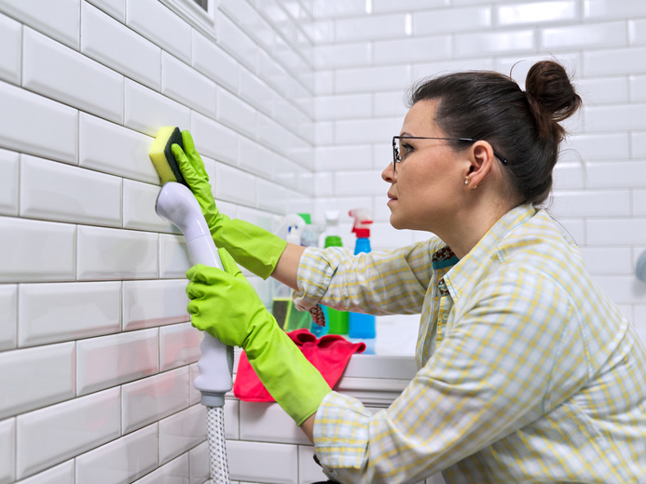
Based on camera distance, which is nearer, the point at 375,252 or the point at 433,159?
the point at 433,159

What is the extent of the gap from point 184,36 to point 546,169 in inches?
28.2

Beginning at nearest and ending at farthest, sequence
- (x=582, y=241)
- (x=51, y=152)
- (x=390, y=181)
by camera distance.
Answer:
(x=51, y=152)
(x=390, y=181)
(x=582, y=241)

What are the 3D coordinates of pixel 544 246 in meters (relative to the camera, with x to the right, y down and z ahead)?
(0.33, 0.01, 0.89)

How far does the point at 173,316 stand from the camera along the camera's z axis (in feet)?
3.64

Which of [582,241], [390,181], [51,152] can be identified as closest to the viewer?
[51,152]

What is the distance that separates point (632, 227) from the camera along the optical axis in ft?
6.10

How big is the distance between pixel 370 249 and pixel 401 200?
679 millimetres

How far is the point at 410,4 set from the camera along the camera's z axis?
2007 millimetres

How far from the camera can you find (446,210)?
1.05 meters

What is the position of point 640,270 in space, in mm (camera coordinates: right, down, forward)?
(960, 86, 1824)

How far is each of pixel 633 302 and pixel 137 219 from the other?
154 centimetres

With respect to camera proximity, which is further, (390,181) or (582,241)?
(582,241)

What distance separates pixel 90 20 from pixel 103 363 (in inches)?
19.9

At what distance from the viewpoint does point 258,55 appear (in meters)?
1.53

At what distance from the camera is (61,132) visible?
800mm

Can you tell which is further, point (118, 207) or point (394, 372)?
point (394, 372)

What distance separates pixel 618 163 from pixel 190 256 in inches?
56.5

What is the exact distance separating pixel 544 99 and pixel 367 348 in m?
0.71

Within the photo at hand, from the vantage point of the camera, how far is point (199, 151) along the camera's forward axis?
3.92 ft

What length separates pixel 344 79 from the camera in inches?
81.3

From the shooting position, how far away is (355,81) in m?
2.06

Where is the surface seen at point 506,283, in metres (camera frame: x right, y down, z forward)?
(0.25, 0.06, 0.83)
